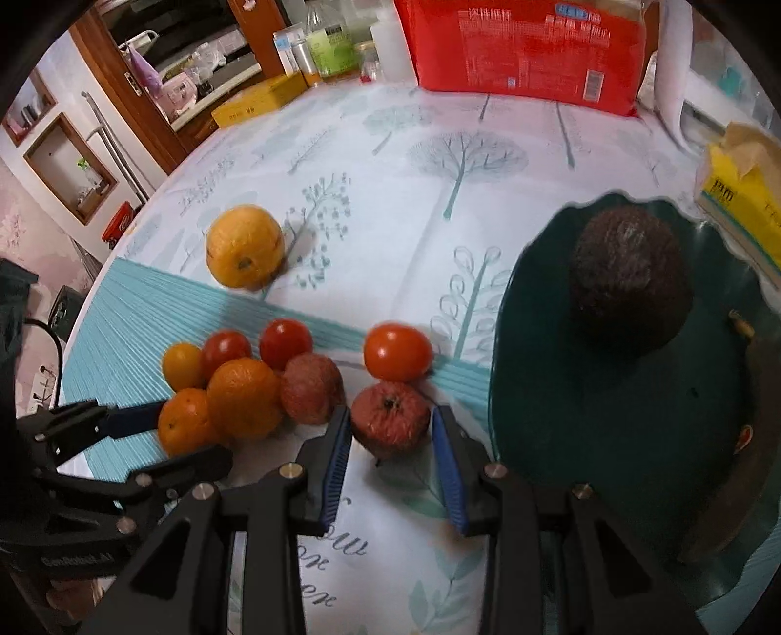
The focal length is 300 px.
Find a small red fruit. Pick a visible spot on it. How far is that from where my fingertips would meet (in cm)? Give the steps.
Where the fingertips would meet: pixel (394, 418), depth ≈ 12.9 cm
Small red fruit: pixel (391, 413), depth ≈ 10.7 cm
Ahead = object depth - fingertip depth = 10.7 - 12.9 = -2.2 cm
Right of the fingertips ≈ -0.1 cm
Down from the fingertips ≈ -0.8 cm
Total distance = √(ahead² + right² + down²) = √((-2.2)² + (-0.1)² + (-0.8)²) = 2.3 cm
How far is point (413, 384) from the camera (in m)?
0.133
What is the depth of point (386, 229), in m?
0.177
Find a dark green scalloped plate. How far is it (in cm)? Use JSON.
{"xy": [565, 397], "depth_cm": 10.4}
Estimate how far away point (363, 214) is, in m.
0.188
